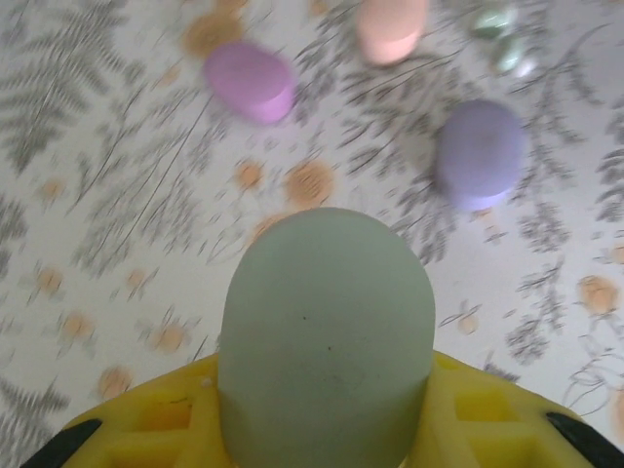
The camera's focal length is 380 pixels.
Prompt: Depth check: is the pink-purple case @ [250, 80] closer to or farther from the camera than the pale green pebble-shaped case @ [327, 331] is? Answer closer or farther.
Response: farther

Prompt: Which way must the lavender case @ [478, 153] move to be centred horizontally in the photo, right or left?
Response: left

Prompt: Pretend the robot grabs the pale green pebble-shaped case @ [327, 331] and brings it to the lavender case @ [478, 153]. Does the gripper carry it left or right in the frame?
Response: right

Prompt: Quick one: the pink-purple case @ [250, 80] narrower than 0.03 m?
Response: no

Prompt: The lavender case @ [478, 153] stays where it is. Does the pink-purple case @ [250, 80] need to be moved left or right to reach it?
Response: right

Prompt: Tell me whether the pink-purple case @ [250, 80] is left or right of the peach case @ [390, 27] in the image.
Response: left

